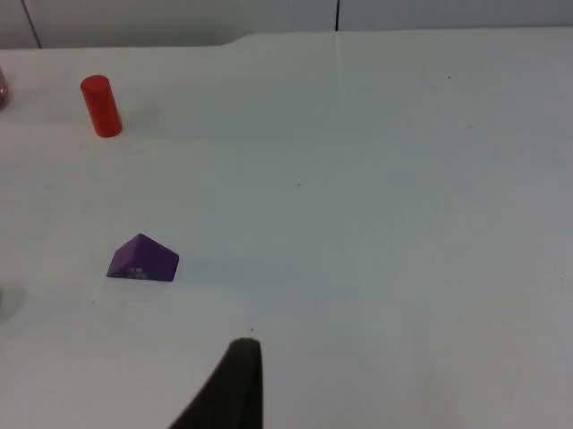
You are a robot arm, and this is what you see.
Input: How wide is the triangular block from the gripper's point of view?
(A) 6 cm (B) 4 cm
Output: B
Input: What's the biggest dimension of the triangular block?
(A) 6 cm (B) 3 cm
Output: A
